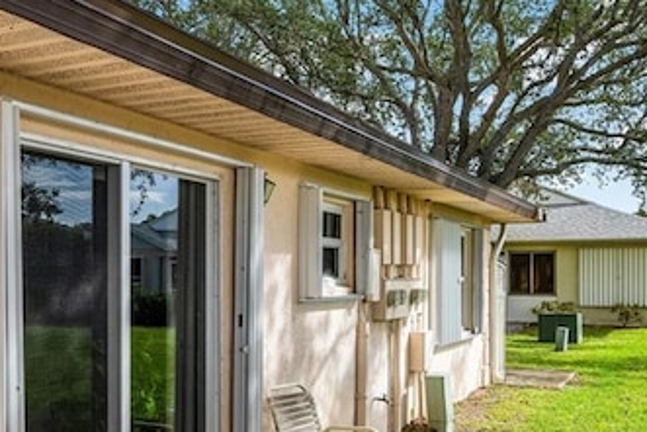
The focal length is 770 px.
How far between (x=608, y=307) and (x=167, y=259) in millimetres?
20855

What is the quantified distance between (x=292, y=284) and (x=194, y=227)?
4.56ft

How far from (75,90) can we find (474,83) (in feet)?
44.1

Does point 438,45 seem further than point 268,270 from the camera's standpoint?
Yes

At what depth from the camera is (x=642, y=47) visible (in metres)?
14.1

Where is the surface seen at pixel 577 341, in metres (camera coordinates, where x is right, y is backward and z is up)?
(5.73, -17.99, -2.87)

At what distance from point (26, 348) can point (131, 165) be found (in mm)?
1190

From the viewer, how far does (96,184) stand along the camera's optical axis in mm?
3787

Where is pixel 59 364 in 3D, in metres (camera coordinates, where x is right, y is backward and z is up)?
(-1.23, -3.48, -0.69)

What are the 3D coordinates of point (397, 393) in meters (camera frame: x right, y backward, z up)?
(0.79, -8.25, -1.91)

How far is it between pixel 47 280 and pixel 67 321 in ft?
0.77

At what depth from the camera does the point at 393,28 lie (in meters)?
16.0

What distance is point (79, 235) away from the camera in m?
3.64

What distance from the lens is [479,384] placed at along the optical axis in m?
11.8

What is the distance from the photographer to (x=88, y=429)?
365 cm

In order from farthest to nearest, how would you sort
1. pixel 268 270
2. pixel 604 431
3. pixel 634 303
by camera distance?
pixel 634 303, pixel 604 431, pixel 268 270

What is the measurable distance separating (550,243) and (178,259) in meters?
20.3

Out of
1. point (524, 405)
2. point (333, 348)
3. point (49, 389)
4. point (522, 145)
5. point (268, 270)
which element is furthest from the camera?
point (522, 145)

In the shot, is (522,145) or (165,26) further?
(522,145)

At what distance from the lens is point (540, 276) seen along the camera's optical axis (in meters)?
24.0

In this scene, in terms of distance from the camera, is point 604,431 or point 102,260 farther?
point 604,431

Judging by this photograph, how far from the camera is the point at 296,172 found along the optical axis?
5996 mm

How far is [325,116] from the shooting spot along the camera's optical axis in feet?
15.8
